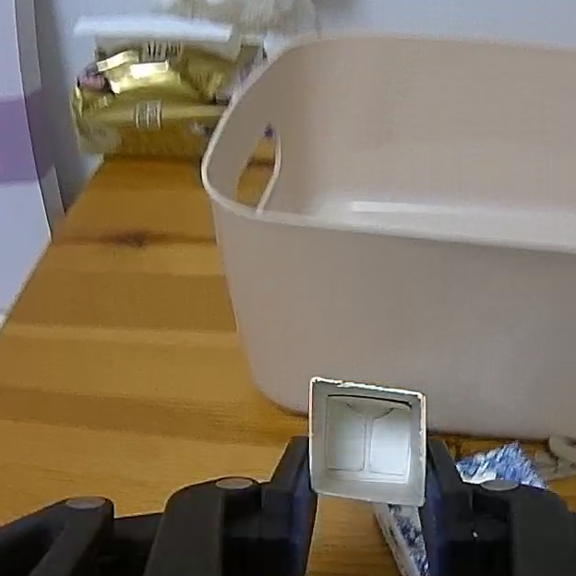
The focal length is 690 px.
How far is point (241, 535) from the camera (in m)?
0.10
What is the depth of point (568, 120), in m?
0.40
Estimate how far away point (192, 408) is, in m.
0.32
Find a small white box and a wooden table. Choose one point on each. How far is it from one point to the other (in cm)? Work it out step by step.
Small white box: at (368, 453), depth: about 13.9 cm
Wooden table: at (73, 370), depth: about 33.3 cm
Gap in the image plane: about 15.4 cm
Depth gap = 33.3 - 13.9 = 19.4 cm
Total distance = sqrt(gap in the image plane^2 + depth gap^2) = sqrt(15.4^2 + 19.4^2) = 24.8 cm
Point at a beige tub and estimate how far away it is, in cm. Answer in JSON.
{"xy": [553, 333], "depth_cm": 24.4}
